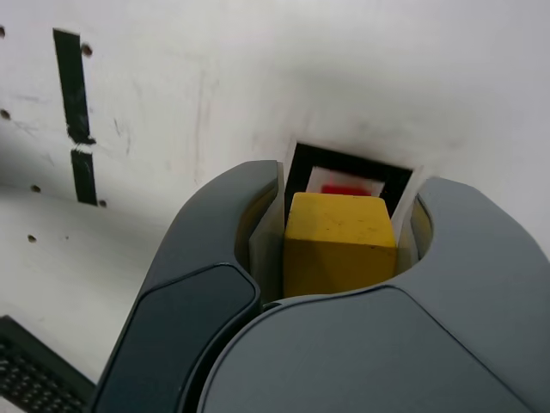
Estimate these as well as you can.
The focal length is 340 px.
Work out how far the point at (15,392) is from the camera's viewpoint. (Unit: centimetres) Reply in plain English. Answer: The point at (15,392) is at a depth of 48.2 centimeters.
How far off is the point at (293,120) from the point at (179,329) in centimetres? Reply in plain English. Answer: The straight-line distance between the point at (179,329) and the point at (293,120) is 21.8 centimeters.
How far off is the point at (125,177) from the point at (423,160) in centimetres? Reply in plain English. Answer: The actual distance between the point at (423,160) and the point at (125,177) is close to 25.7 centimeters.
